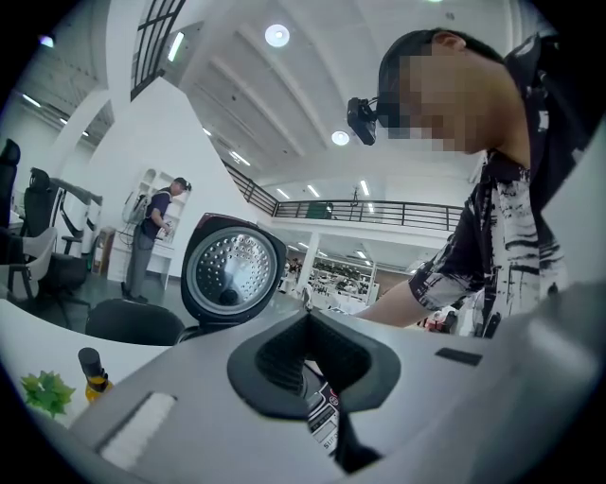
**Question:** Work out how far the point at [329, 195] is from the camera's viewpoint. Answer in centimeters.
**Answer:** 772.2

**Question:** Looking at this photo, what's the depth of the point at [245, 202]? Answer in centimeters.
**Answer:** 358.0

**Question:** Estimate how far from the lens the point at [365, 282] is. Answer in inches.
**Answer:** 147.0

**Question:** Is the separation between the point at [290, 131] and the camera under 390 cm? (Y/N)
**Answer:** N.

